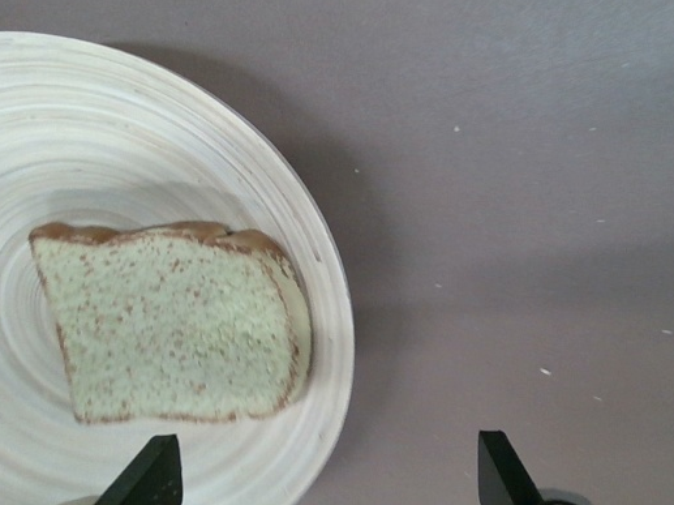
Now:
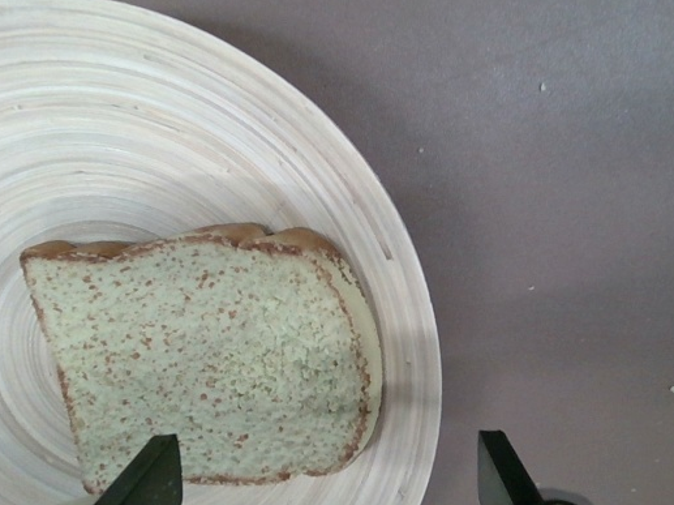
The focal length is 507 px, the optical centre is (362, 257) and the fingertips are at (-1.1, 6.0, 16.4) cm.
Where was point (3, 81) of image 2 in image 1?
[19, 97]
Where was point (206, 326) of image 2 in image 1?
[176, 301]
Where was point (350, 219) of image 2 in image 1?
[290, 228]
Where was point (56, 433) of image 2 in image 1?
[53, 374]
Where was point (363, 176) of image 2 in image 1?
[301, 199]
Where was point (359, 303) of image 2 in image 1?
[294, 292]
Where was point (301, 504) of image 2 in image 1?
[246, 439]
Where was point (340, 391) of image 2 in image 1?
[276, 357]
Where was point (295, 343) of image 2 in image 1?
[243, 319]
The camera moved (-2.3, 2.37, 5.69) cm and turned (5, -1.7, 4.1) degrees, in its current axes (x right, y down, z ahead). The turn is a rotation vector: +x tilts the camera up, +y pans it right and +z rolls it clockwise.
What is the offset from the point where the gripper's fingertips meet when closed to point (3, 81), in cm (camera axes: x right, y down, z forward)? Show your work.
Same point in image 1: (19, 97)
Lens distortion: small
With the camera's turn undone = (19, 97) rotated by (-5, 1.7, -4.1) degrees = (39, 170)
Disparity in y = 170 - 81 = 89 px
Pixels from centre = 170 - 257 = -87 px
Depth = (focal length · move down - pixels from centre · move ahead) / disparity = (507 · 2.37 - (-87) · 5.69) / 89 = (1201.59 - (-495.03)) / 89 = 1696.62 / 89 = 19.1 cm
Right of the camera ≈ -13.8 cm
Down from the camera ≈ -6.7 cm
Offset = (right, down, depth) - fingertips = (-13.8, -6.7, 19.1) - (-1.1, 6.0, 16.4) = (-12.7, -12.7, 2.7) cm
Would the fingertips close on that exact spot? no
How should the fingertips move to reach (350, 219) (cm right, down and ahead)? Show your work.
Same point in image 1: (290, 228)
Lens distortion: small
With the camera's turn undone = (290, 228) rotated by (-5, 1.7, -4.1) degrees = (305, 277)
Disparity in y = 277 - 219 = 58 px
Pixels from centre = 277 - 257 = 20 px
Depth = (focal length · move down - pixels from centre · move ahead) / disparity = (507 · 2.37 - 20 · 5.69) / 58 = (1201.59 - 113.8) / 58 = 1087.79 / 58 = 18.8 cm
Right of the camera = (x - centre x) · depth / focal length = (350 - 362) · 18.8 / 507 = -0.4 cm
Down from the camera = (y - centre y) · depth / focal length = (219 - 257) · 18.8 / 507 = -1.4 cm
Offset = (right, down, depth) - fingertips = (-0.4, -1.4, 18.8) - (-1.1, 6.0, 16.4) = (0.7, -7.4, 2.4) cm
Would the fingertips close on that exact spot? no
